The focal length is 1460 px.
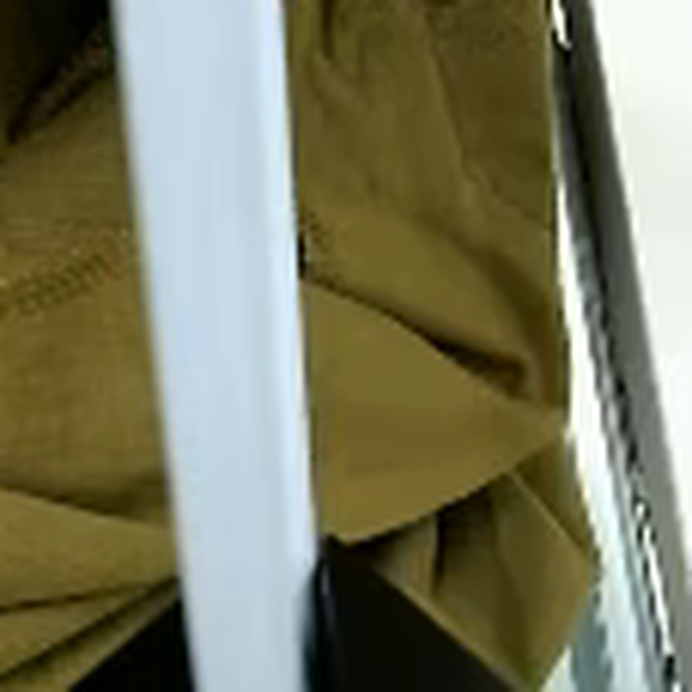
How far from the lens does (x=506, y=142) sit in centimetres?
26.6

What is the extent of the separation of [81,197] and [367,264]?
54 millimetres

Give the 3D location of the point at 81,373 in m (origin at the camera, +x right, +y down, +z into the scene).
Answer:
(-0.039, 0.004, 0.216)

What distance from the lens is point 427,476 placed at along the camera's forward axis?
0.24m

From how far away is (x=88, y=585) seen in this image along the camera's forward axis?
0.22 metres

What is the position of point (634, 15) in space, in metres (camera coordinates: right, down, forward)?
(0.066, -0.076, 0.341)

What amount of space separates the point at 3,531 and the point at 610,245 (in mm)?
173

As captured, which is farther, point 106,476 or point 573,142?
point 573,142

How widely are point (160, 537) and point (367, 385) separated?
0.05m

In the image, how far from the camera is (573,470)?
281 mm

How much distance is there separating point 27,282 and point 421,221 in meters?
0.08

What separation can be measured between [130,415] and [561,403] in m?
0.08

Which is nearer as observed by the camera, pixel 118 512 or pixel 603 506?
pixel 118 512

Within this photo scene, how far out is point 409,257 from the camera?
0.848ft

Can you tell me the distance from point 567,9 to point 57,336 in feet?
0.56

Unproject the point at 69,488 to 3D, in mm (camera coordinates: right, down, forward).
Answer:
(-41, 21, 214)

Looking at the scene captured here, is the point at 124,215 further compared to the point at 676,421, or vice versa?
the point at 676,421

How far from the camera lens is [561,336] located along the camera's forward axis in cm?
26.7

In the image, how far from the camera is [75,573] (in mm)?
213

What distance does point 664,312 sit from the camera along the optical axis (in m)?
0.33

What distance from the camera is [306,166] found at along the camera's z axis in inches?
10.08
